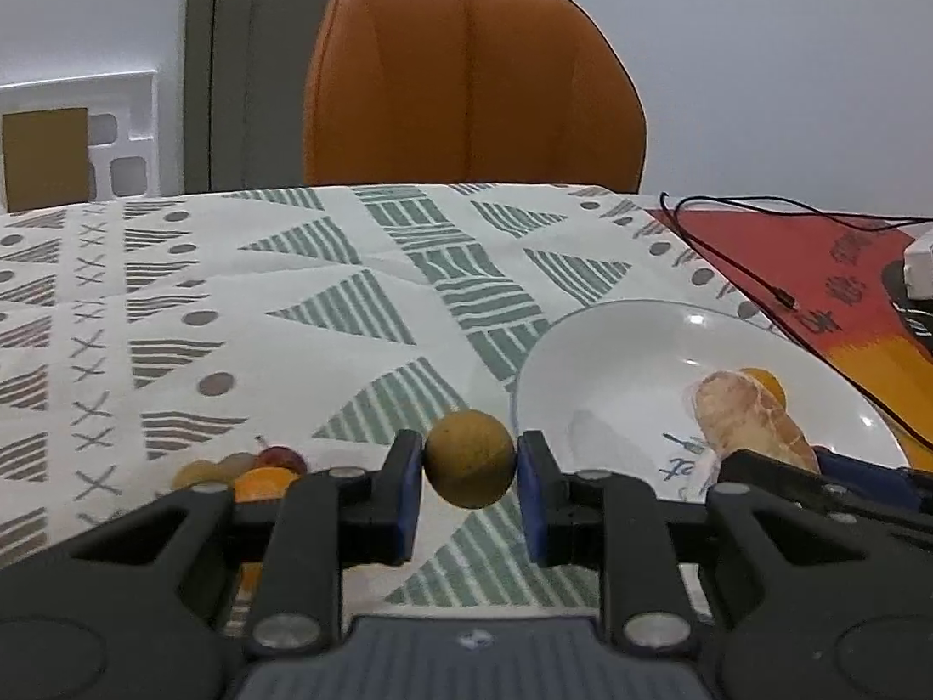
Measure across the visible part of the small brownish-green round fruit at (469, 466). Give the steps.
Actual size: about 2.3 cm
Opposite edges: (469, 410), (469, 508)
Apparent size = 508 - 410 = 98 px
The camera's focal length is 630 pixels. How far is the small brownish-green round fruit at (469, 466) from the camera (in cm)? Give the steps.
Distance = focal length * actual size / apparent size = 630 * 2.3 / 98 = 14.8 cm
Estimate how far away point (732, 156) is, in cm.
106.3
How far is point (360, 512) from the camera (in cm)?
9.9
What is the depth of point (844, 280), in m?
0.54
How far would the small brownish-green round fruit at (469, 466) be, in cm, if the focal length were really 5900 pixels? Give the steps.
Distance = focal length * actual size / apparent size = 5900 * 2.3 / 98 = 138.5 cm
